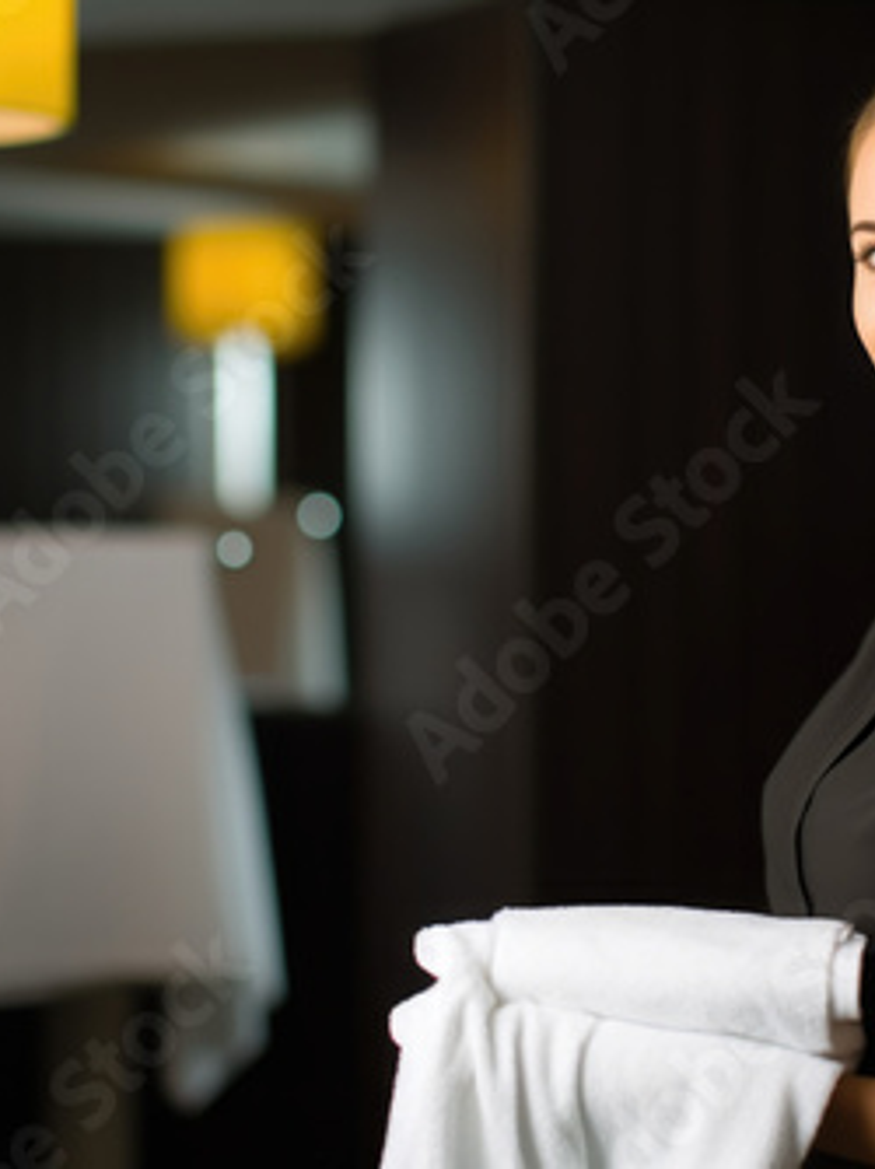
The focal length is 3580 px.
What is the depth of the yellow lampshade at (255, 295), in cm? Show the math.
Edge pixels: (163, 287), (326, 287)
Actual size ≈ 26.1 cm
Size in the image = 326 − 163 = 163 px
Distance from the camera = focal length × actual size ÷ size in the image = 3580 × 26.1 ÷ 163 = 573.2 cm
